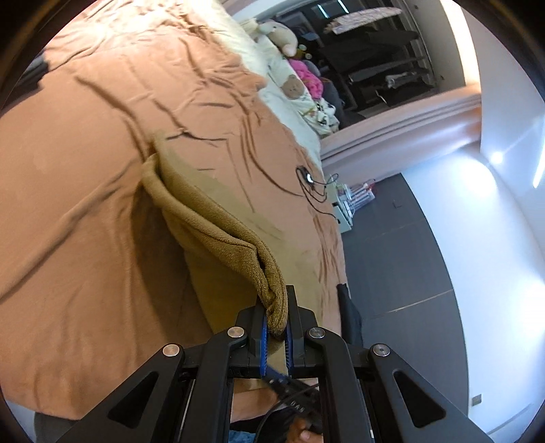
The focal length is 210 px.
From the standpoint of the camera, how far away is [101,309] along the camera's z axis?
0.14 meters

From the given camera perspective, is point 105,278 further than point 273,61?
No

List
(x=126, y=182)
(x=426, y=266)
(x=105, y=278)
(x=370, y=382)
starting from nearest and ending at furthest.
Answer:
(x=370, y=382) < (x=105, y=278) < (x=126, y=182) < (x=426, y=266)

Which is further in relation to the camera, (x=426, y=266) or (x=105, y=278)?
(x=426, y=266)

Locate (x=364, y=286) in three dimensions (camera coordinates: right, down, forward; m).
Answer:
(0.774, 0.423, 1.622)

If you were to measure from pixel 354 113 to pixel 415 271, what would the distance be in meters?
1.71

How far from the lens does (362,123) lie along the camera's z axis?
4.624 ft

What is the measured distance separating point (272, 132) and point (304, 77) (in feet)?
3.66

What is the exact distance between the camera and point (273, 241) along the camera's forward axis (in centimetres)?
46.3

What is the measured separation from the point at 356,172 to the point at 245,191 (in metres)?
1.63

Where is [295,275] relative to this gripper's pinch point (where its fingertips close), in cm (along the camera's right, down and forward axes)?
(5.5, 5.9, 36.8)

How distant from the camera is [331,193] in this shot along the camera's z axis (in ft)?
5.60

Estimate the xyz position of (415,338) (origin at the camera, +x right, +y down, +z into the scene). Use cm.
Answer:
(107.3, 76.3, 117.4)

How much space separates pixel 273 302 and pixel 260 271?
0.059 ft

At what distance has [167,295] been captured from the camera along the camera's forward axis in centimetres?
22.2

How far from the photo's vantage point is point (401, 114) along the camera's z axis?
123.5cm

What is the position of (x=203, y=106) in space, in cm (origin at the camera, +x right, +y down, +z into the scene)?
(-17.4, -32.4, 43.1)

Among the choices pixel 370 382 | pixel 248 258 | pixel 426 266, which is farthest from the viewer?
pixel 426 266

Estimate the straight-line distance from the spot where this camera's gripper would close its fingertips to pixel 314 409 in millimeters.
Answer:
166

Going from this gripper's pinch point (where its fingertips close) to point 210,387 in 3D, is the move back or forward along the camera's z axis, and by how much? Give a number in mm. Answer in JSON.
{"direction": "back", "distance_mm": 81}

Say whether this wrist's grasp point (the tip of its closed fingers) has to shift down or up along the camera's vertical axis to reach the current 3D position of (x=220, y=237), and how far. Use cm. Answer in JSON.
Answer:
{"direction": "up", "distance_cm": 3.4}

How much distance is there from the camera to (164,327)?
201 millimetres

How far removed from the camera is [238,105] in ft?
1.82

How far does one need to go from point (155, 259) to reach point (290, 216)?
0.48 m

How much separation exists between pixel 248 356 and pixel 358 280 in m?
1.80

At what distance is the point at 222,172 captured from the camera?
0.42 m

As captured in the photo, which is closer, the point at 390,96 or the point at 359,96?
the point at 390,96
